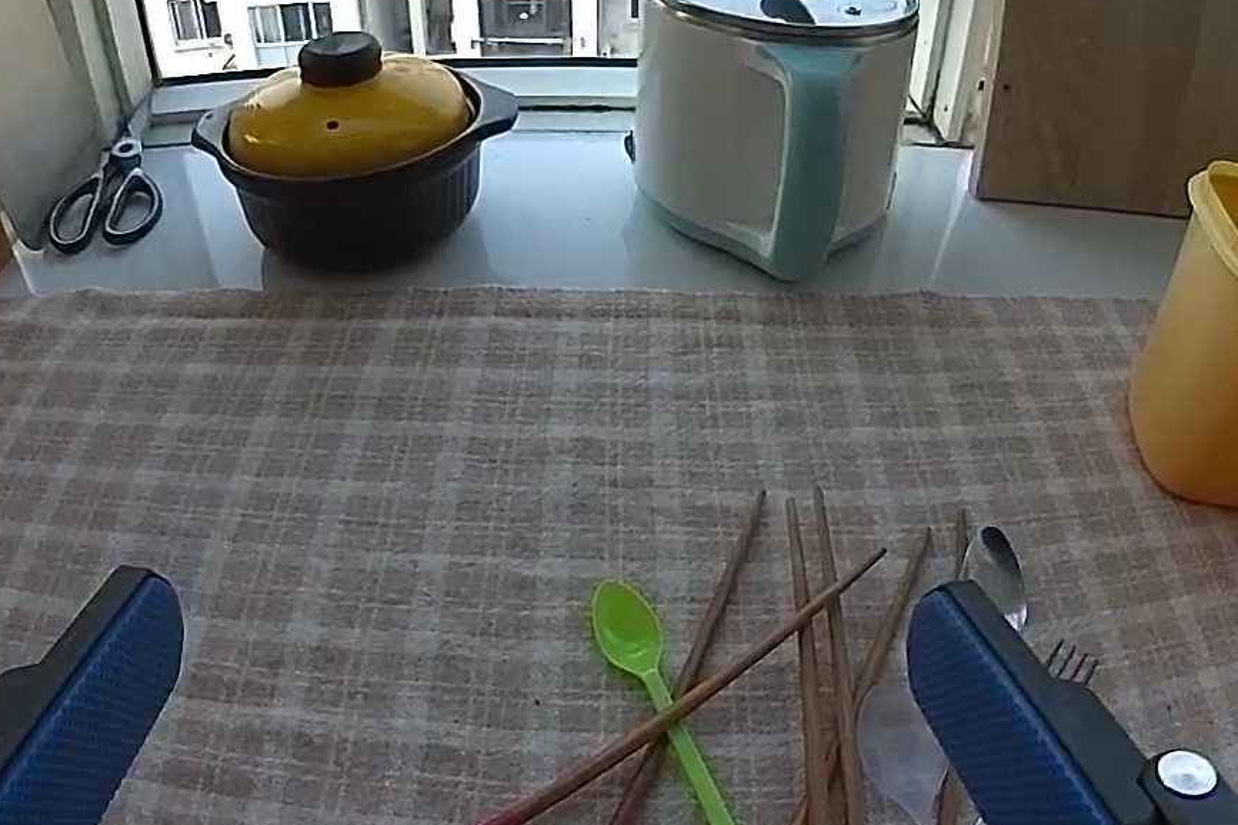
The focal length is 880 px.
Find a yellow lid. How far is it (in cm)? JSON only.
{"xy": [354, 110], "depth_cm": 47.3}
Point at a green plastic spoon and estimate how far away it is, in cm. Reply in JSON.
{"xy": [623, 625], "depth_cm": 32.4}
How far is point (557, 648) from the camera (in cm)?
32.5
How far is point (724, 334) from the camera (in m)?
0.46
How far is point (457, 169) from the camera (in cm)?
49.7
